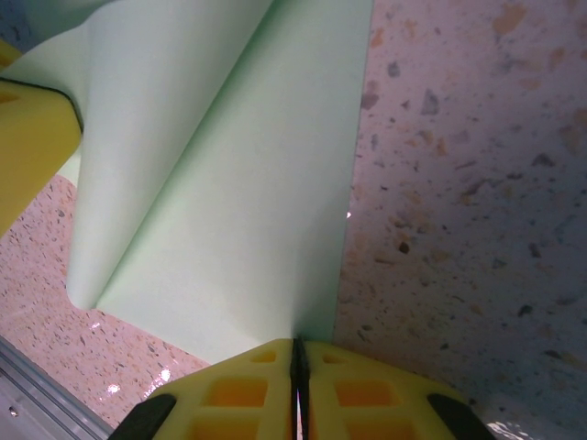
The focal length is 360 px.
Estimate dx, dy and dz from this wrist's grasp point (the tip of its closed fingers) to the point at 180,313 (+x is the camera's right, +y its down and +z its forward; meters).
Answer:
(-0.038, -0.006, 0.021)

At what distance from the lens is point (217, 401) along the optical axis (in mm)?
69

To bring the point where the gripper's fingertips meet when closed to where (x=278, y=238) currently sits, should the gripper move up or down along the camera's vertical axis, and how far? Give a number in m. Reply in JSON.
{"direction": "up", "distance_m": 0.031}

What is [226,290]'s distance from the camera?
9.7 centimetres

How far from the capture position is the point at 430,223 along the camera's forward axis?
0.062m

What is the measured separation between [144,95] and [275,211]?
35 mm

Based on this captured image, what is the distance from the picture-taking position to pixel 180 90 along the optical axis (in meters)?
0.069

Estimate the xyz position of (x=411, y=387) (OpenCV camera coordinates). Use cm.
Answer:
(2.1, 2.9, 6.4)

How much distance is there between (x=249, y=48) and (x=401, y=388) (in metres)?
0.068

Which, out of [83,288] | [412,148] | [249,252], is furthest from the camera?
[83,288]

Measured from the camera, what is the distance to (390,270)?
0.070 m

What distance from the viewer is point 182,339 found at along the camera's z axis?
4.72 inches

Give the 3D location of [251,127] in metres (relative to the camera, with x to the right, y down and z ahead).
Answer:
(-0.009, -0.019, 0.073)

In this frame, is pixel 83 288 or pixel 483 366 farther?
pixel 83 288

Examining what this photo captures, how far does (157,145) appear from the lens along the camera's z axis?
0.258ft

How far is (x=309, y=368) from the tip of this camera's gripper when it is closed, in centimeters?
2.2

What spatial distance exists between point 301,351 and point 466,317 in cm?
3.6

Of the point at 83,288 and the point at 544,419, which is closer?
the point at 544,419

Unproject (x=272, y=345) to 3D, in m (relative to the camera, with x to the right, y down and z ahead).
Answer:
(-0.005, 0.028, 0.083)

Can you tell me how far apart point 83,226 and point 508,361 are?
108 mm

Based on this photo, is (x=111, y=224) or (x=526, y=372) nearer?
(x=526, y=372)

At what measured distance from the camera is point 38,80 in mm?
82

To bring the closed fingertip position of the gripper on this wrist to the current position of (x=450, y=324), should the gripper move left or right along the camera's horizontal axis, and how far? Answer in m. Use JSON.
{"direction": "right", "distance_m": 0.028}

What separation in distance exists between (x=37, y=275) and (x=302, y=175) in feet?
0.527

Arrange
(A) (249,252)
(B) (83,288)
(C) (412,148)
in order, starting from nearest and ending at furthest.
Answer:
(C) (412,148) → (A) (249,252) → (B) (83,288)

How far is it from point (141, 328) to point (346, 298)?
0.089 metres

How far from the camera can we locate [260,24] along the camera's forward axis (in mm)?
63
